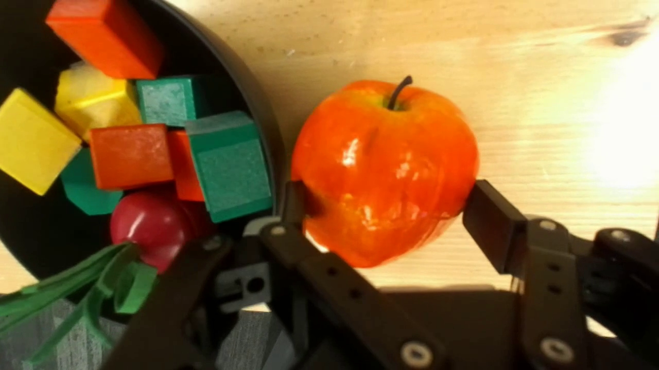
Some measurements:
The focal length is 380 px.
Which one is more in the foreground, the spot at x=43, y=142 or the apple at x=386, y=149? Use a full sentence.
In the depth comparison of the spot at x=43, y=142 and the apple at x=386, y=149, the closer one is the apple at x=386, y=149.
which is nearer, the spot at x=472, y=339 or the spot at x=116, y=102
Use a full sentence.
In the comparison between the spot at x=472, y=339 and the spot at x=116, y=102, the closer to the camera is the spot at x=472, y=339.
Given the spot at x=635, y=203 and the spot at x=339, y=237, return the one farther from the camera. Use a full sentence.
Between the spot at x=635, y=203 and the spot at x=339, y=237, the greater distance from the camera belongs to the spot at x=635, y=203.
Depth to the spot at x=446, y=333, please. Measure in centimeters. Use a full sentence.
Along the camera's viewing axis, the spot at x=446, y=333 is 8.1 cm out.
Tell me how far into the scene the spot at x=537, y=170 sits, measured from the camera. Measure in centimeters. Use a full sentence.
The depth of the spot at x=537, y=170 is 22.7 cm.
